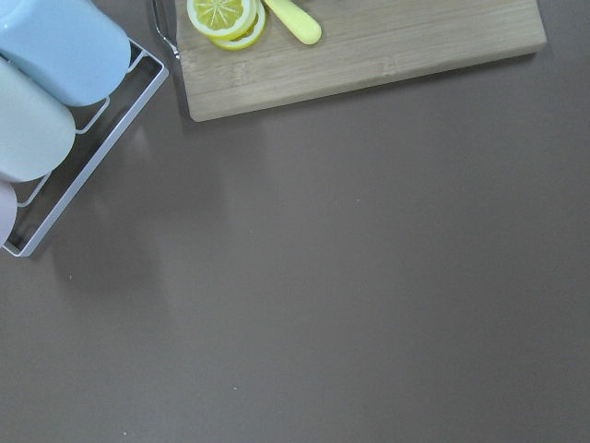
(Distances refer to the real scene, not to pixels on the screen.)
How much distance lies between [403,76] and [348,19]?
0.235 ft

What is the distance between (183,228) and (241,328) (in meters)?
0.11

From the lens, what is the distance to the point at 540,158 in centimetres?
39.0

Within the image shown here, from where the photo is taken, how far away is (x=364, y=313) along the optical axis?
0.39 meters

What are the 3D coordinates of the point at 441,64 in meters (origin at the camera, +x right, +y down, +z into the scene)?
(0.131, -0.144, 0.385)

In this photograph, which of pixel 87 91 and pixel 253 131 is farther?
pixel 253 131

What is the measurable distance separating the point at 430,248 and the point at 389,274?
0.04m

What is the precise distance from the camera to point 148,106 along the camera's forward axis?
1.351ft

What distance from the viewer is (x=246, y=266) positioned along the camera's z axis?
396 millimetres

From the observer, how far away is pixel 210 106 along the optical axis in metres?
0.39

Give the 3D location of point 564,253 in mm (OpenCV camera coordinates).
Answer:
(241, 26, 383)

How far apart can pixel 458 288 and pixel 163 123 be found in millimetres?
314

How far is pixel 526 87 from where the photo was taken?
0.40 metres

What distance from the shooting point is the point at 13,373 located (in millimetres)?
400

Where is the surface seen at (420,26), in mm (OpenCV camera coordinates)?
(113, -179, 388)

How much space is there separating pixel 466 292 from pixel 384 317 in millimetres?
77

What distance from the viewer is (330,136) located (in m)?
0.40

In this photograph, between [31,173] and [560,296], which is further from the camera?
[560,296]

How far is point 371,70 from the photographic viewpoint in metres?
0.39

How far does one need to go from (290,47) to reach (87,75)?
0.579ft

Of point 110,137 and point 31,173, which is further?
point 110,137
